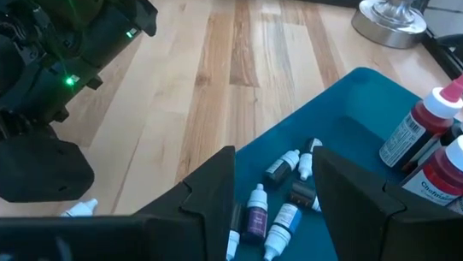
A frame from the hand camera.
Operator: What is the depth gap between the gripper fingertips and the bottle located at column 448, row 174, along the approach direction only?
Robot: Approx. 81 millimeters.
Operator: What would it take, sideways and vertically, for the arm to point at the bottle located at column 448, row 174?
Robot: 141 millimeters right, then 64 millimeters down.
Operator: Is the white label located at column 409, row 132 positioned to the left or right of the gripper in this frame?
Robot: Right.
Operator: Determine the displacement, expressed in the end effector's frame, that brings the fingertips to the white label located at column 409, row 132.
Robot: 144 millimeters right, then 58 millimeters down, then 144 millimeters forward.
